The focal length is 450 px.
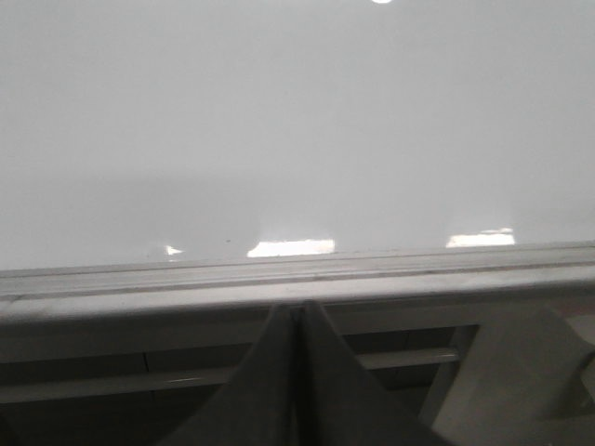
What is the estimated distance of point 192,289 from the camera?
0.619 feet

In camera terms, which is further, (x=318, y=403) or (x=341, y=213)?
(x=341, y=213)

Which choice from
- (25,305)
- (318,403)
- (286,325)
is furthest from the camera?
(25,305)

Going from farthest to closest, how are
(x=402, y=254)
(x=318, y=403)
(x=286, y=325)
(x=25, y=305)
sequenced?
1. (x=402, y=254)
2. (x=25, y=305)
3. (x=286, y=325)
4. (x=318, y=403)

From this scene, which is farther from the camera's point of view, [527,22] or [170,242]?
[527,22]

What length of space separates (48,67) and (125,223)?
70 mm

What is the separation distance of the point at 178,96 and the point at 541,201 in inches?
7.03

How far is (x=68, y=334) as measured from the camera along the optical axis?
0.600 ft

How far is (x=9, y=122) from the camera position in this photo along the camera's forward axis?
7.15 inches

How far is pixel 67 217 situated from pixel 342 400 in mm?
154

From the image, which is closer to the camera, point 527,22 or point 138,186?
point 138,186

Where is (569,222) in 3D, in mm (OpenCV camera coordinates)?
(132, 5, 226)

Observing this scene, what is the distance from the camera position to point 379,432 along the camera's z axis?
0.206 ft

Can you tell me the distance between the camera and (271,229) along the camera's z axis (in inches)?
7.97

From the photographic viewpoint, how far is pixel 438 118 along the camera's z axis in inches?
8.58

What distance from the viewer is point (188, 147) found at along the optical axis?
0.196 meters

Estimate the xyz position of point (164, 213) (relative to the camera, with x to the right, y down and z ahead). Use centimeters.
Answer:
(-5.8, 0.0, 19.3)

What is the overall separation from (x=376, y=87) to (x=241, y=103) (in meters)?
0.064

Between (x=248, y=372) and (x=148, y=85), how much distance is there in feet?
0.493

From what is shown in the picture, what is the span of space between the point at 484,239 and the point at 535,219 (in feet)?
0.092

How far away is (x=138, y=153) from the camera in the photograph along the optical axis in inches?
7.54

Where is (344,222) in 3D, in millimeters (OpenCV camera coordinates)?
(20, 4, 209)

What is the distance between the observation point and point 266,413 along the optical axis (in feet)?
0.222
